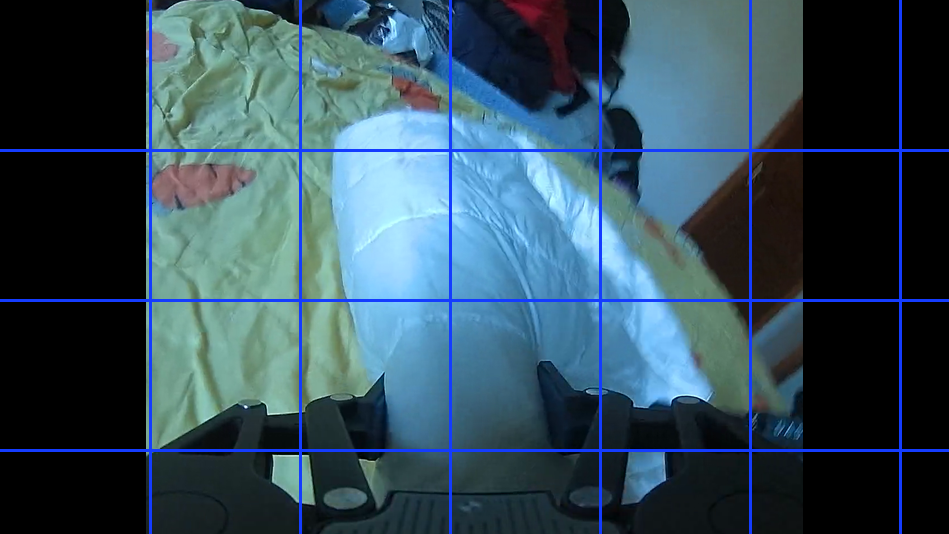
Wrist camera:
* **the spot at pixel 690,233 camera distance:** 2.1 m
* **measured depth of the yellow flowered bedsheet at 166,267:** 0.2 m
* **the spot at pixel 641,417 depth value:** 0.1 m
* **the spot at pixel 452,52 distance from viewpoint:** 1.4 m
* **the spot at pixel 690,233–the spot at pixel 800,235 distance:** 0.7 m
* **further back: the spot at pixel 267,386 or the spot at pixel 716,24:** The spot at pixel 716,24
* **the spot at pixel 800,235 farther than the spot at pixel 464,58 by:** 0.4 m
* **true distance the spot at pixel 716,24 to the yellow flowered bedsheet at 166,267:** 2.4 m
